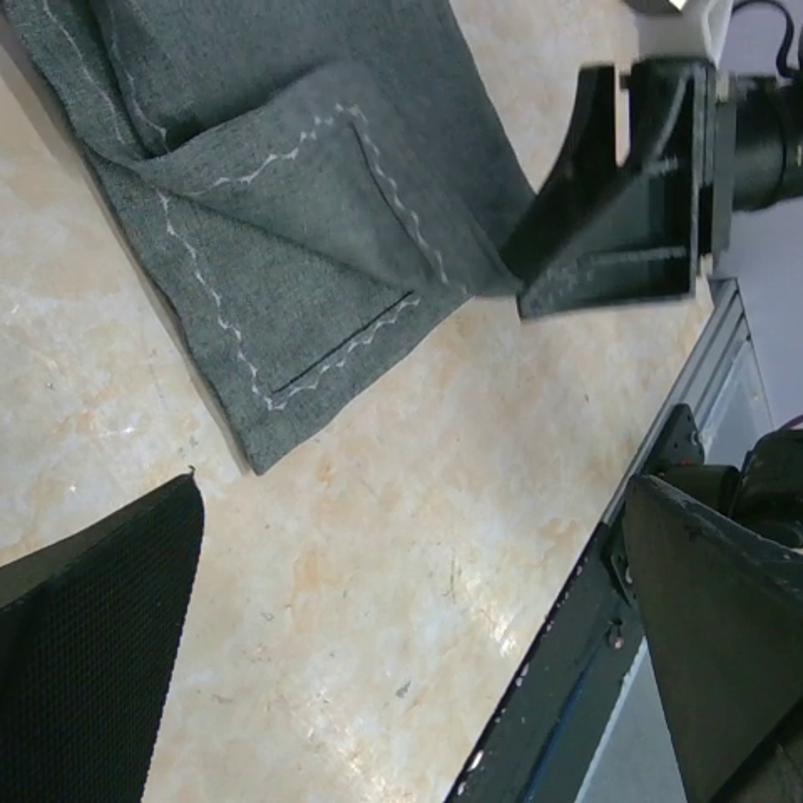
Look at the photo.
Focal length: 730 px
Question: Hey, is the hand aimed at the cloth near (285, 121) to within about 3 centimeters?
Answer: Nope

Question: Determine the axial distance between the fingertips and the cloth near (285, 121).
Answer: 19.8 centimeters

